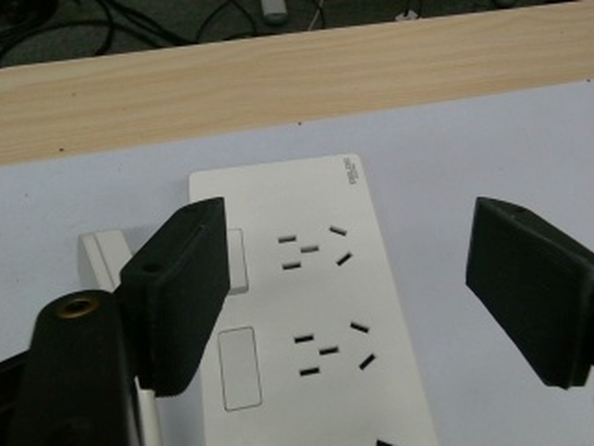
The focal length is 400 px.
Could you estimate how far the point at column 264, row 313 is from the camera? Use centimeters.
Its depth is about 16.6 cm.
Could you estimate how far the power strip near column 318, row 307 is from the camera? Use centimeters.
Its depth is about 16.7 cm.
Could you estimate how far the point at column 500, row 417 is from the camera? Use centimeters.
Its depth is about 17.0 cm.
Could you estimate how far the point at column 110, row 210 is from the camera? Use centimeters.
Its depth is about 21.3 cm.
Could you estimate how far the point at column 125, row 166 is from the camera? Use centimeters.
Its depth is about 22.5 cm.
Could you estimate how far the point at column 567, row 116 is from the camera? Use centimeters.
Its depth is about 24.3 cm.
